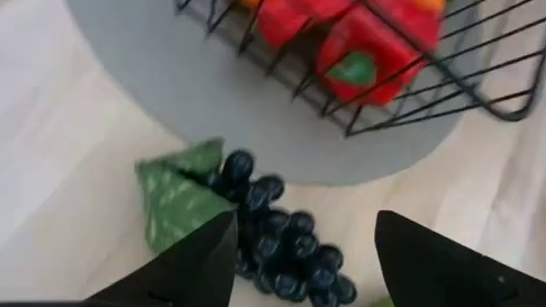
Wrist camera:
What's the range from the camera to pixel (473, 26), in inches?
Depth: 15.1 inches.

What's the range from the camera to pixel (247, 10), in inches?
Depth: 11.1 inches.

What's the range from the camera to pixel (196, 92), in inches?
Depth: 10.0 inches.

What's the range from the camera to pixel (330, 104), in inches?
Depth: 11.5 inches.

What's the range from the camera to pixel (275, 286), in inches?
Depth: 7.8 inches.

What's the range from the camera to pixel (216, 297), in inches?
Depth: 3.2 inches.

